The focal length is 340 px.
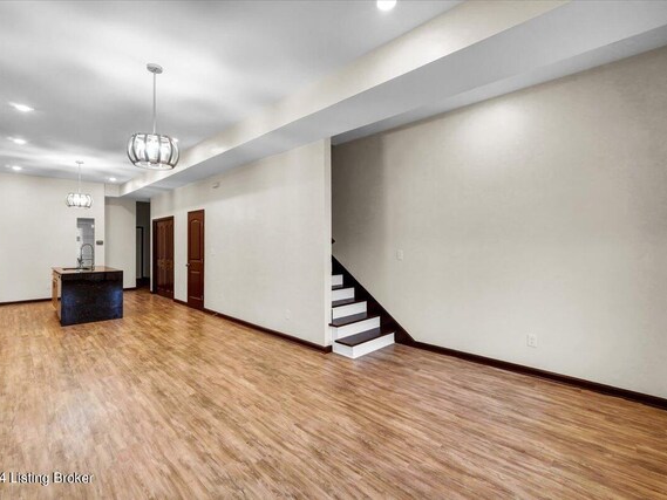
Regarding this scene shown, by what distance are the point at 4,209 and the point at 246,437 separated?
8917mm

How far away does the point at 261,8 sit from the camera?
2456 mm

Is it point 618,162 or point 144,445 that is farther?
point 618,162

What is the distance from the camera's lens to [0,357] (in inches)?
165

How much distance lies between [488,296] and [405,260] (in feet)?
3.97

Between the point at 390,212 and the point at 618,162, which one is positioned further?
the point at 390,212

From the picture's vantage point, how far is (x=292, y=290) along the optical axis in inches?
194

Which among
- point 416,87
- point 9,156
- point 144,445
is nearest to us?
point 144,445

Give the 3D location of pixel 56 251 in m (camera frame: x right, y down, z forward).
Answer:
(-6.80, 0.03, 8.40)

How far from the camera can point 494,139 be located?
12.6 feet

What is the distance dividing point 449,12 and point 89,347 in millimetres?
5617

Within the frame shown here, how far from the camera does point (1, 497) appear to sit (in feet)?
6.25

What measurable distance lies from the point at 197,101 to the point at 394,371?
3892 mm

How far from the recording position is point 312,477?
2072 mm

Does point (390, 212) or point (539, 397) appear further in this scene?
point (390, 212)

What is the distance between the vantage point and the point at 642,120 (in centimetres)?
294

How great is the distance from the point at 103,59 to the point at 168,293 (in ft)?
21.8

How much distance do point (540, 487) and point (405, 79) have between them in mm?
3030

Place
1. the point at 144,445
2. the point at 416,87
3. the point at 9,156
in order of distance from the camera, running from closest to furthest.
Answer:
1. the point at 144,445
2. the point at 416,87
3. the point at 9,156

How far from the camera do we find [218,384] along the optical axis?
344cm

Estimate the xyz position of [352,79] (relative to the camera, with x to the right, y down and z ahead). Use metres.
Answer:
(0.18, -1.62, 3.19)

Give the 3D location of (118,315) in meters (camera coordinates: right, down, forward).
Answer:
(-4.03, 1.23, 6.41)

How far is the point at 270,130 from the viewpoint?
164 inches
